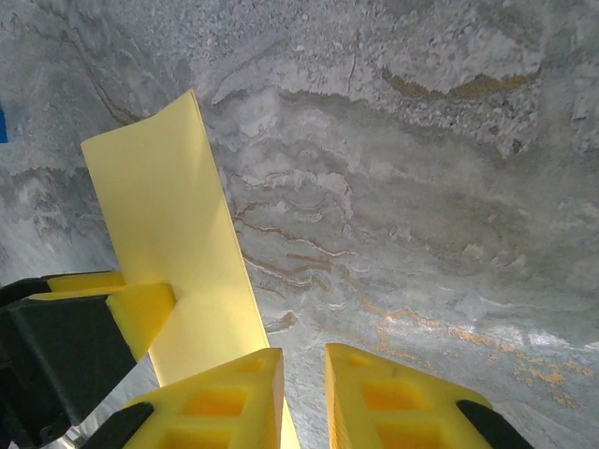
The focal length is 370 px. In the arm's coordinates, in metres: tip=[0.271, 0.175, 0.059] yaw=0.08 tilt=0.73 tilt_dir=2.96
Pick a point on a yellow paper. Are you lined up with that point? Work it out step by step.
Yellow paper: at (153, 168)
Spot straight below the gripper: (389, 298)
Error right in the picture ≈ -0.142 m
Error up in the picture ≈ 0.038 m
Picture right, in the arm's axes = (cos(yaw), sin(yaw)) = (cos(0.08), sin(0.08)) = (0.997, 0.080)
Picture up, in the arm's axes = (-sin(yaw), cos(yaw)) = (-0.080, 0.997)
Move = error right × picture right + error up × picture up = -0.142 × (0.997, 0.080) + 0.038 × (-0.080, 0.997) = (-0.145, 0.027) m
Target = tip + move = (0.271, 0.175) + (-0.145, 0.027) = (0.126, 0.202) m
Distance to move = √((-0.145)² + 0.027²) = 0.147 m
Lined up (within 0.02 m)? 0.147 ≥ 0.02, so no
